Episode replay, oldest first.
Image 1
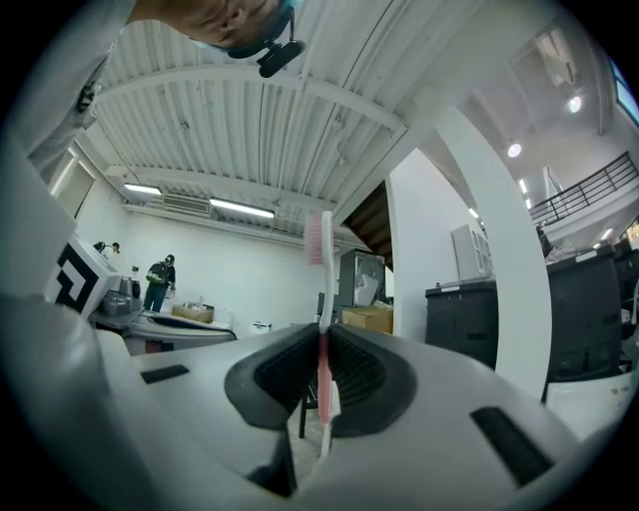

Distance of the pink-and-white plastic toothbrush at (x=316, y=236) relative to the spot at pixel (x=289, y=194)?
2.63m
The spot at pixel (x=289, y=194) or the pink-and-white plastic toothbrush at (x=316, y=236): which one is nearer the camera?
the pink-and-white plastic toothbrush at (x=316, y=236)
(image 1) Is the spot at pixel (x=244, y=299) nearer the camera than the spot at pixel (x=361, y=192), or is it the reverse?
the spot at pixel (x=361, y=192)
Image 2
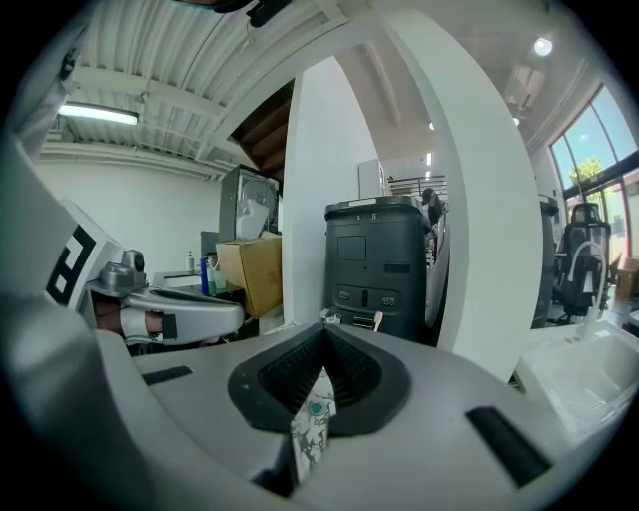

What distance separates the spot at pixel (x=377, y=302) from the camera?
0.68m
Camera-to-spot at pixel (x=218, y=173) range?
2.52m
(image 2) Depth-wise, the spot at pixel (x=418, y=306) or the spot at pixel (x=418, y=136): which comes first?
the spot at pixel (x=418, y=306)
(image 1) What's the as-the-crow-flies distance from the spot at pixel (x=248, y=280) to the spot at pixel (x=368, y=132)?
3.65m
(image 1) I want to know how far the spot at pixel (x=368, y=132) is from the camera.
1.41m
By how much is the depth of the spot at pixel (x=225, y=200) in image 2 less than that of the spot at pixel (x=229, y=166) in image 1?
0.37m
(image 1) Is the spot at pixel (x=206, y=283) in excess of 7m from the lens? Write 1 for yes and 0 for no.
0
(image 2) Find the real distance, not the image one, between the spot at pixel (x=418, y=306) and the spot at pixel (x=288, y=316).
0.76m
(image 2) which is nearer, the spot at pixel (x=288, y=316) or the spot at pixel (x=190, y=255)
the spot at pixel (x=288, y=316)
